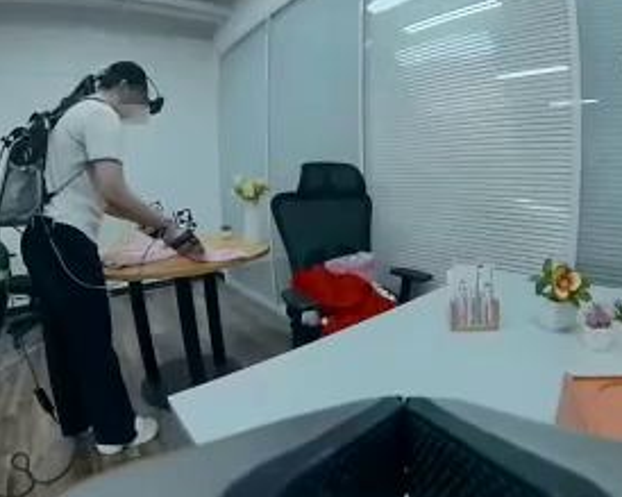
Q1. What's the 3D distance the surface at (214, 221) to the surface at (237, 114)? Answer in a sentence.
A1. The vector from the surface at (214, 221) to the surface at (237, 114) has a length of 1.07 m.

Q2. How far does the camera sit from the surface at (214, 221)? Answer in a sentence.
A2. From the viewpoint of this photo, the surface at (214, 221) is 3.44 m away.

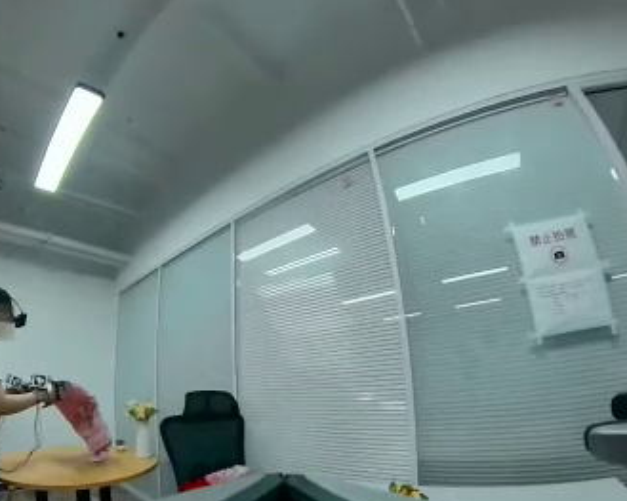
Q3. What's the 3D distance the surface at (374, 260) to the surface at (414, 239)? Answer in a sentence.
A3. The vector from the surface at (374, 260) to the surface at (414, 239) has a length of 0.21 m.

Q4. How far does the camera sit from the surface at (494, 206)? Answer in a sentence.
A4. From the viewpoint of this photo, the surface at (494, 206) is 1.17 m away.

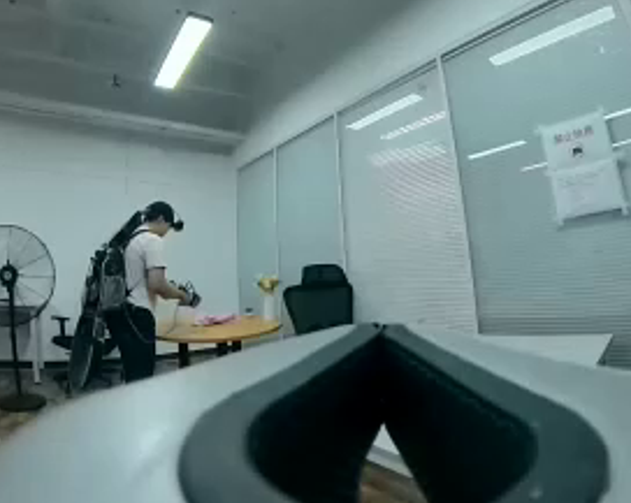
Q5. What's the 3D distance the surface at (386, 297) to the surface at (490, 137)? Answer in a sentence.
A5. The vector from the surface at (386, 297) to the surface at (490, 137) has a length of 1.21 m.

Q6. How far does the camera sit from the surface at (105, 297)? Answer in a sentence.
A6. From the viewpoint of this photo, the surface at (105, 297) is 1.91 m away.

